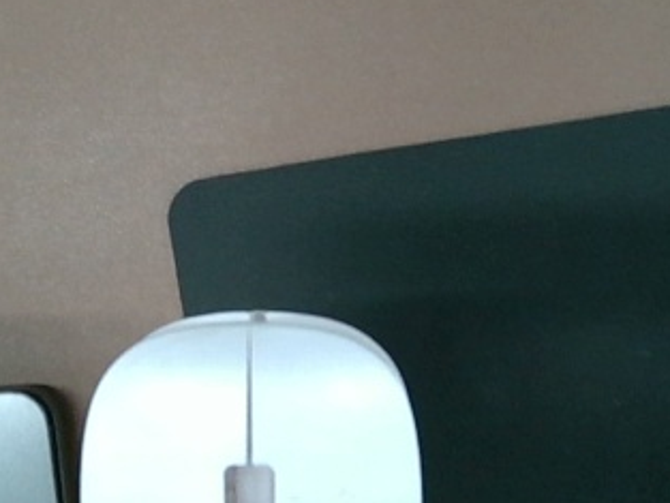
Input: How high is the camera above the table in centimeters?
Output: 23.1 cm
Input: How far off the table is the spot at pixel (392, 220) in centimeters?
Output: 0.0 cm
